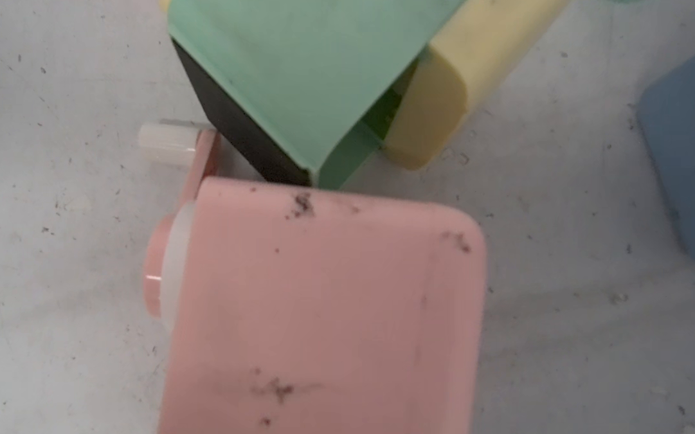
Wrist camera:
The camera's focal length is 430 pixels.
Depth to pixel 48,281, please. (in m)
Somewhere near 0.129 metres.

How far away from the viewer does pixel 306,234 sit (m)?
Its depth is about 0.086 metres.

How far does pixel 278,85 lie from the point of view of this shot (m)?
Somewhere near 0.093 metres.

Check whether pixel 686,105 lies at a greater depth than pixel 472,277.
Yes.

